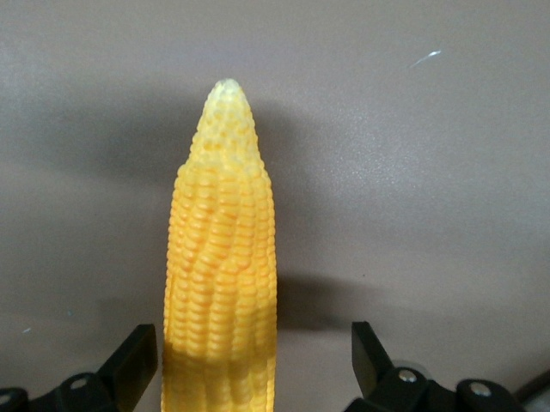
My camera shows the corn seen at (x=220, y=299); should I move up or down in this frame to point straight at it? up
In this wrist-cam shot, is the corn on the left or the right side of the fingers? left
